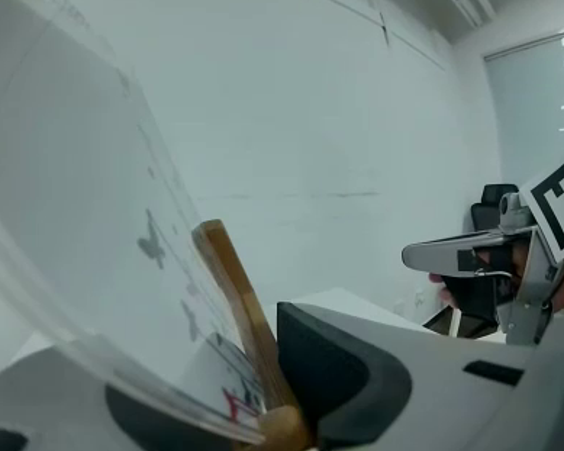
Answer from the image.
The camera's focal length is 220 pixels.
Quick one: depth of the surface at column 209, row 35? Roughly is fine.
611 millimeters

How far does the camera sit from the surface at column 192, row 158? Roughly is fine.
655 millimeters

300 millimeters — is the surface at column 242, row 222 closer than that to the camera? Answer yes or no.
No

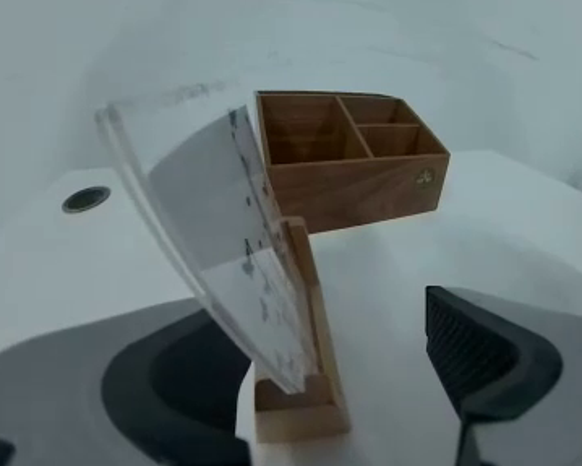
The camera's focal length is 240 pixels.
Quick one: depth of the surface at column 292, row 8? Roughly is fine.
403 millimeters

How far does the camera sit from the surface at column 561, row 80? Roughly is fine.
520 millimeters

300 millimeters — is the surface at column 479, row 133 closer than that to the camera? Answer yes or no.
No

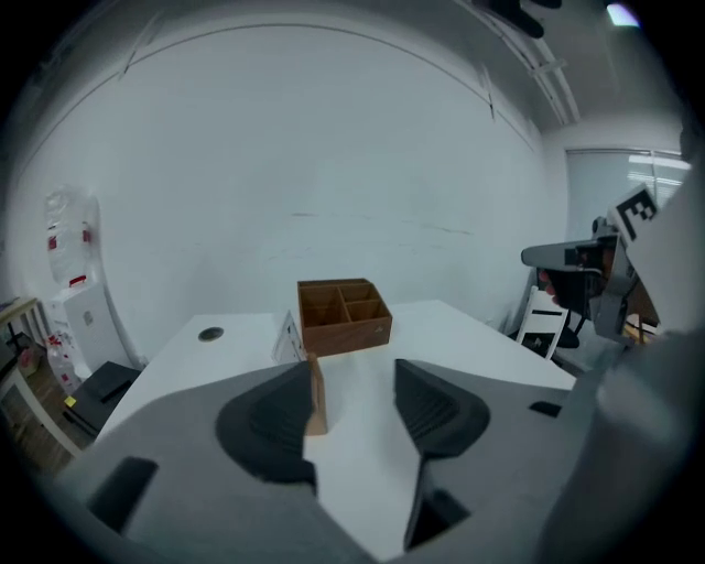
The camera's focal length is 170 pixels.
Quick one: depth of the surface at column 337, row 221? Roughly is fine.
666 millimeters

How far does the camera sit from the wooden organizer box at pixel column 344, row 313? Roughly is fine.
369 millimeters

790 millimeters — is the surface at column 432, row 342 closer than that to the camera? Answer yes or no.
Yes

